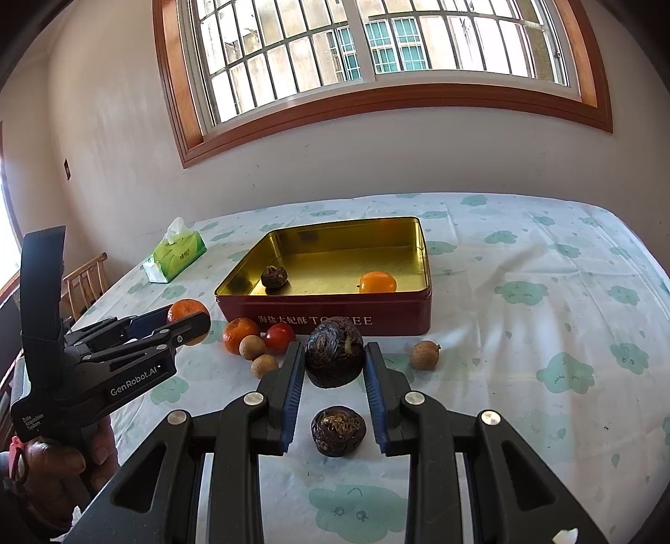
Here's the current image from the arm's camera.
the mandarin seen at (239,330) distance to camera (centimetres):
25
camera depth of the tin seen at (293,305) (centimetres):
25
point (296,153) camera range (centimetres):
73
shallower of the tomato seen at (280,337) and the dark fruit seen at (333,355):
dark fruit
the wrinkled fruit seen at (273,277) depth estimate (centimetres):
35
